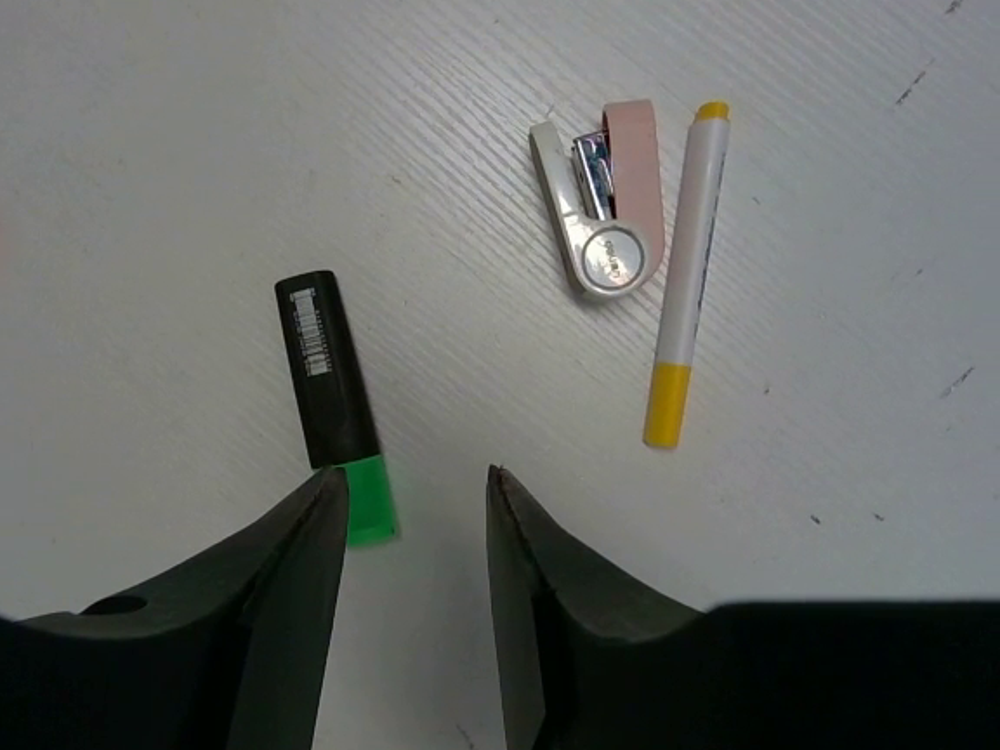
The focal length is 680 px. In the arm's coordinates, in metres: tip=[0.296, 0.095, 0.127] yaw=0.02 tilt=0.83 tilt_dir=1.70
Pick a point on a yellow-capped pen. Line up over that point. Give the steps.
Yellow-capped pen: at (709, 136)
Where the gripper would land: (465, 433)
Offset right in the picture ≈ 0.086 m
Offset up in the picture ≈ 0.107 m
Picture right, in the arm's axes = (cos(yaw), sin(yaw)) = (cos(0.02), sin(0.02)) = (1.000, 0.020)
Picture up, in the arm's axes = (-sin(yaw), cos(yaw)) = (-0.020, 1.000)
Move = offset right * picture right + offset up * picture up = 0.086 * (1.000, 0.020) + 0.107 * (-0.020, 1.000) = (0.084, 0.109) m
Target = tip + move = (0.296, 0.095) + (0.084, 0.109) = (0.380, 0.204) m
Distance to move = sqrt(0.084^2 + 0.109^2) = 0.138 m
Lined up before the move (within 0.02 m)? 0.138 >= 0.02, so no
